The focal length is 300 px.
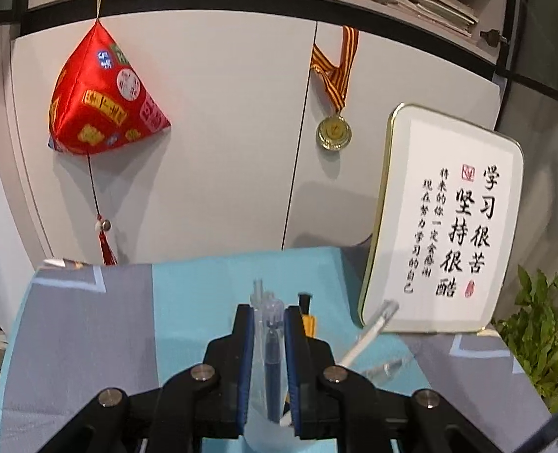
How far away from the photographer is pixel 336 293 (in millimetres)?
350

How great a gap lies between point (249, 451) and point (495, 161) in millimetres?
380

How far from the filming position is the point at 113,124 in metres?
0.327

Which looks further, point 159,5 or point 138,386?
point 159,5

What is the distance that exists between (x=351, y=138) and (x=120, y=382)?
0.539 metres

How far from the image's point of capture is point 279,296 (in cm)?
33.5

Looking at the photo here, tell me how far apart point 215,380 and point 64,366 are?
0.815 ft

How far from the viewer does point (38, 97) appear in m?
0.347

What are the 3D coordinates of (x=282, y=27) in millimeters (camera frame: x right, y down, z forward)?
(7, -320, 407)

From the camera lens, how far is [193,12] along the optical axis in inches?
14.13

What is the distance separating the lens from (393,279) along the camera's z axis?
29.2 centimetres

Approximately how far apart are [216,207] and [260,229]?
0.357 ft

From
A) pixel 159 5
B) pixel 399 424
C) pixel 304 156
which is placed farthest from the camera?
pixel 304 156

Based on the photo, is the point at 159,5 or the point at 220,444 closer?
the point at 220,444

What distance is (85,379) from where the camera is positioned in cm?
20.6

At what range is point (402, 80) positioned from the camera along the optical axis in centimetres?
50.3

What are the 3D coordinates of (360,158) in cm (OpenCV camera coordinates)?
(16.5, -13.9, 58.5)

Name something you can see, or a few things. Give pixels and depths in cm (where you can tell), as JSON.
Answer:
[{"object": "white pen", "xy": [369, 336]}, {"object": "frosted cup", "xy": [271, 438]}, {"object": "red pouch", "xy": [104, 99], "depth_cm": 29.7}, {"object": "blue pen", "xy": [272, 354]}, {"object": "framed calligraphy board", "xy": [442, 238], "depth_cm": 28.6}, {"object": "medal", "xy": [333, 131], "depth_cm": 52.2}]
